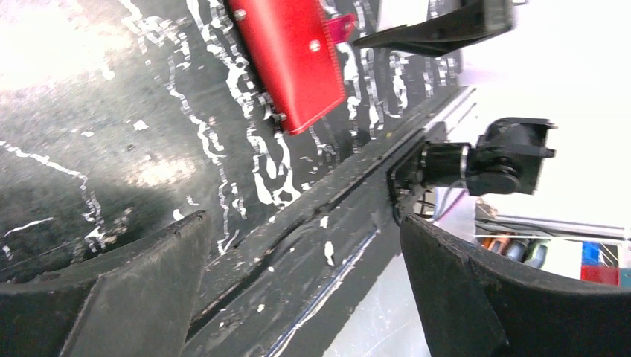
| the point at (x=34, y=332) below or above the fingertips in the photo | below |
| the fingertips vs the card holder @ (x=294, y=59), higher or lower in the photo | lower |
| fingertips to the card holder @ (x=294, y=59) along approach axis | 13.5 centimeters |
